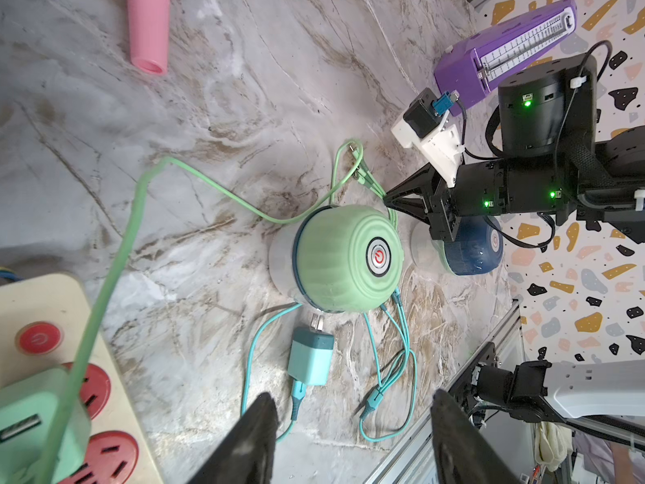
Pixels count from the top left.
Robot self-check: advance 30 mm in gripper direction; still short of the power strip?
Yep
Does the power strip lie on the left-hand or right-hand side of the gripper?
In this image, the power strip sits on the gripper's left.
